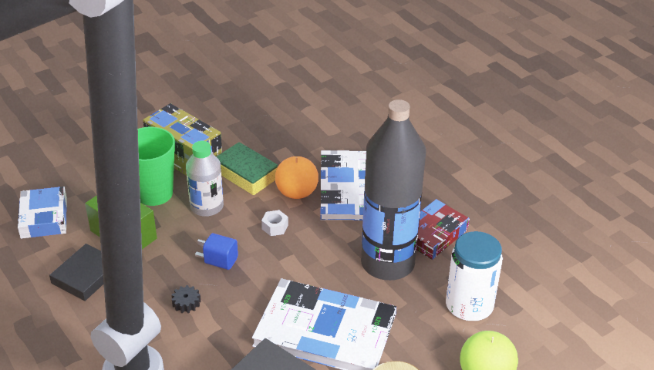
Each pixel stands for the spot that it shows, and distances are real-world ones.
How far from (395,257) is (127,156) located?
571 mm

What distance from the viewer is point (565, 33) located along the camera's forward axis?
212.7cm

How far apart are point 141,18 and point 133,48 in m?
1.192

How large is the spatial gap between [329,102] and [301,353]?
63.8cm

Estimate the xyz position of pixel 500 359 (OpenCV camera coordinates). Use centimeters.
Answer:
(23.9, 24.1, 136.3)

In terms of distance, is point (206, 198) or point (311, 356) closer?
point (311, 356)

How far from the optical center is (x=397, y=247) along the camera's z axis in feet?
4.987

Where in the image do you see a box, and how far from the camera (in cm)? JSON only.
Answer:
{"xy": [439, 228], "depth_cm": 161.8}

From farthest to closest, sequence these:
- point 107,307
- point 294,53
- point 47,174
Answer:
point 294,53
point 47,174
point 107,307

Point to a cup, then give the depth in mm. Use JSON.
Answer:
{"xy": [157, 168], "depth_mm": 1632}

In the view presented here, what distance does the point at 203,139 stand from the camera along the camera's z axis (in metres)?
1.714

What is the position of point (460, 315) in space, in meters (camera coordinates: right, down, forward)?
(0.203, 0.198, 1.497)

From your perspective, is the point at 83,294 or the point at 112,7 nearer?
the point at 112,7

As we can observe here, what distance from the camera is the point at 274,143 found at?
5.997ft

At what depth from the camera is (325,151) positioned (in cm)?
179.1

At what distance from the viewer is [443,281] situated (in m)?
1.567

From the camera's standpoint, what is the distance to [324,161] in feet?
5.806

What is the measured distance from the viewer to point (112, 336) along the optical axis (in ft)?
4.262

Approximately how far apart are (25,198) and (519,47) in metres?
1.054
